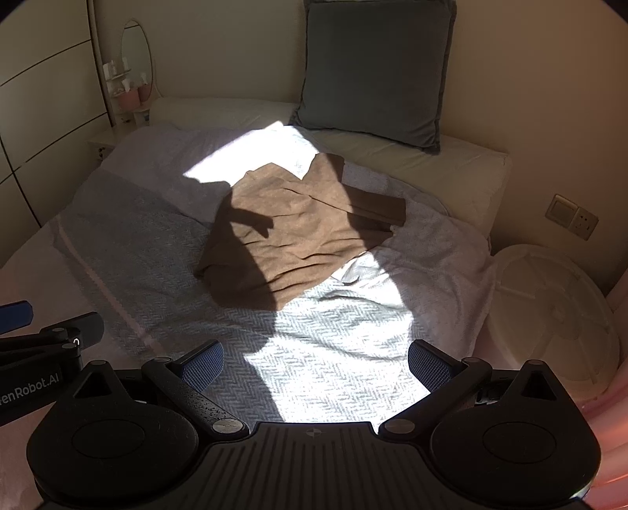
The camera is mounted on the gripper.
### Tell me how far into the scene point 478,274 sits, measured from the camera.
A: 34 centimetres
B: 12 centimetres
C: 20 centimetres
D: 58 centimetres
D

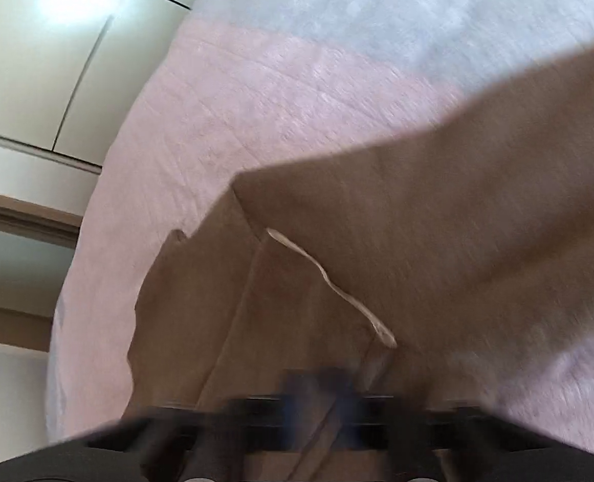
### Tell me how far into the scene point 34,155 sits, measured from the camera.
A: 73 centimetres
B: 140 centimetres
B

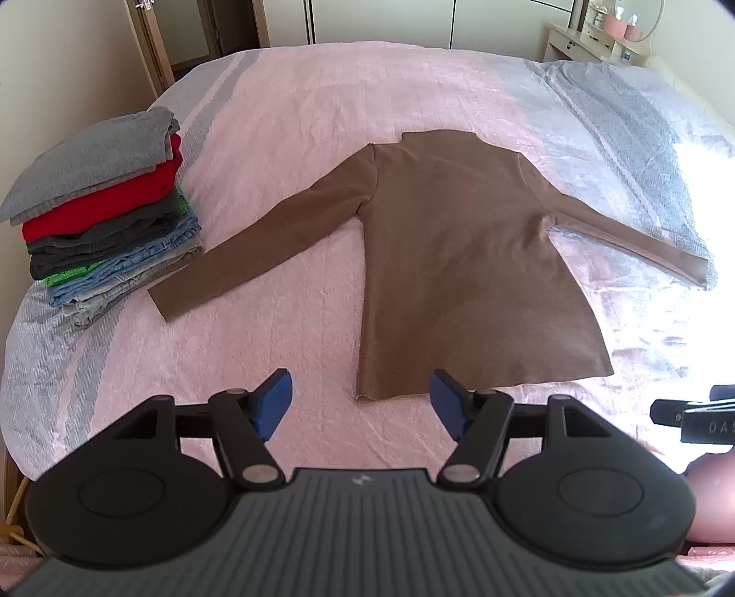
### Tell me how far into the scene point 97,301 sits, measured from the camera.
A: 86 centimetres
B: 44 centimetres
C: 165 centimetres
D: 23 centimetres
B

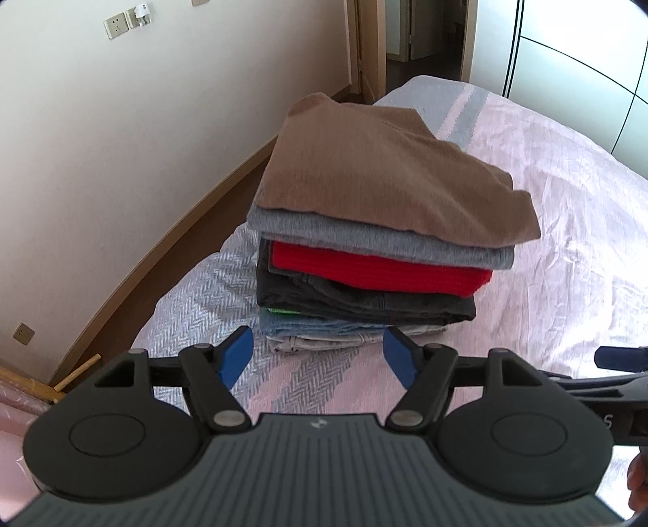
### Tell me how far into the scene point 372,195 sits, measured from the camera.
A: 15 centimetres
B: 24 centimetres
B

